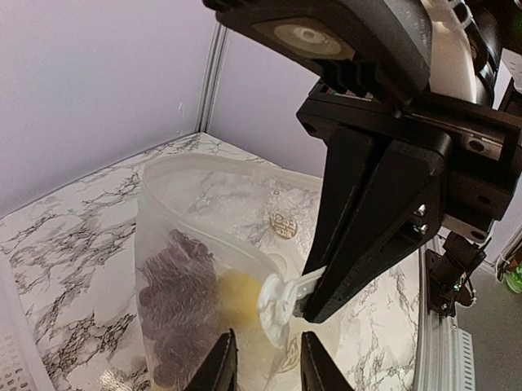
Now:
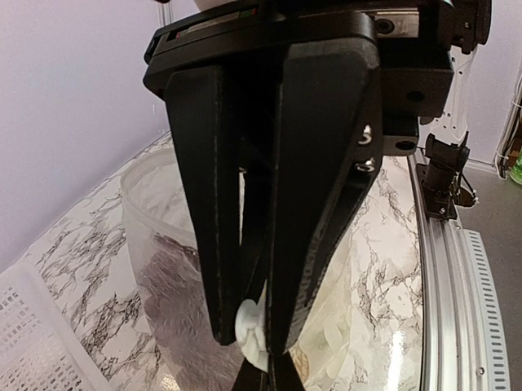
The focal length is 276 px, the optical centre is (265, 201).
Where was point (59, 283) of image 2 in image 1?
[30, 275]
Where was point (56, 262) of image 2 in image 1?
[32, 248]
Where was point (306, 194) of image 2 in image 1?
moved
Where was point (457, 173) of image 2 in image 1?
[466, 273]
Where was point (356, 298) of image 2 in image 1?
[352, 382]
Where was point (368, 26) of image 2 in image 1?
moved
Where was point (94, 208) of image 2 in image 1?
[88, 198]
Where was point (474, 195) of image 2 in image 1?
[473, 294]
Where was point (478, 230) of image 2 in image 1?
[470, 332]
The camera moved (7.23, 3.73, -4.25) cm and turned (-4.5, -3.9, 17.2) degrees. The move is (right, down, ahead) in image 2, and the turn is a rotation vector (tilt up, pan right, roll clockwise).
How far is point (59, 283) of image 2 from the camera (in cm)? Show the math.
Same point in image 1: (30, 275)
Lens distortion: too large to triangulate
Estimated depth ~ 36.0 cm
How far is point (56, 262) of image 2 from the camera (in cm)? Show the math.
Same point in image 1: (32, 248)
Lens distortion: too large to triangulate
Estimated depth ~ 39.5 cm
